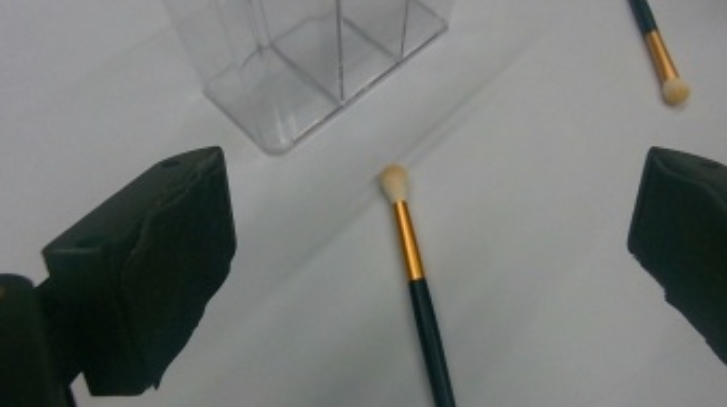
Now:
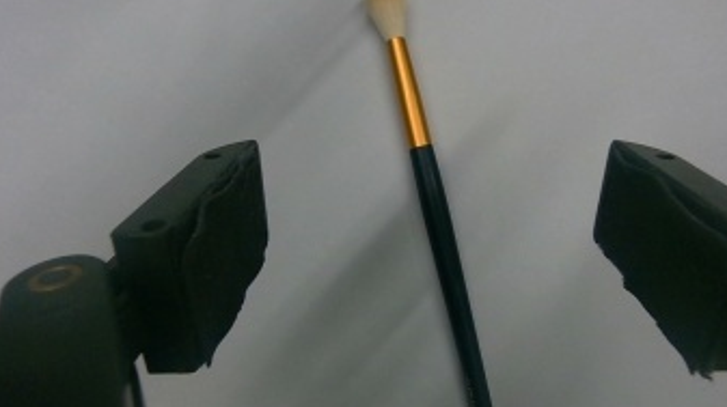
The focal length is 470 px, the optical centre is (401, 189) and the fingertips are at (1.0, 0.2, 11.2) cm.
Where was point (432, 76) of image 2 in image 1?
[426, 229]
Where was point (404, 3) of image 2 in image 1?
[406, 178]
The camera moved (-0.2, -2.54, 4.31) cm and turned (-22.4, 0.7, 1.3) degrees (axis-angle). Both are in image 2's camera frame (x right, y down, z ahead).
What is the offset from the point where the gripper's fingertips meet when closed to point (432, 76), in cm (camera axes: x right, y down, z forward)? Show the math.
In image 1: (426, 229)
Lens distortion: small
Without the rotation = (426, 229) rotated by (22.4, -0.7, -1.3) degrees = (420, 40)
Parallax in y = 40 − 76 = -36 px
Pixels from centre = 40 − 189 = -149 px
Depth = (focal length × move down − pixels from centre × move ahead) / parallax = (470 × (-2.54) − (-149) × 4.31) / (-36) = (-1193.8 − (-642.19)) / (-36) = -551.61 / (-36) = 15.3 cm
Right of the camera = (x − centre x) × depth / focal length = (432 − 401) × 15.3 / 470 = 1.0 cm
Down from the camera = (y − centre y) × depth / focal length = (76 − 189) × 15.3 / 470 = -3.7 cm
Offset = (right, down, depth) − fingertips = (1.0, -3.7, 15.3) − (1.0, 0.2, 11.2) = (0.0, -3.9, 4.1) cm
Is that point where the fingertips would close? no
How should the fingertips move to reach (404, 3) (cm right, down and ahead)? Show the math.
In image 1: (406, 178)
Lens distortion: small, but the parallax is too slight for a reliable depth
Estimated depth ≈ 15.5 cm
Right of the camera = (x − centre x) × depth / focal length = (404 − 401) × 15.5 / 470 = 0.1 cm
Down from the camera = (y − centre y) × depth / focal length = (3 − 189) × 15.5 / 470 = -6.1 cm
Offset = (right, down, depth) − fingertips = (0.1, -6.1, 15.5) − (1.0, 0.2, 11.2) = (-0.9, -6.3, 4.3) cm
Is that point where the fingertips would close? no
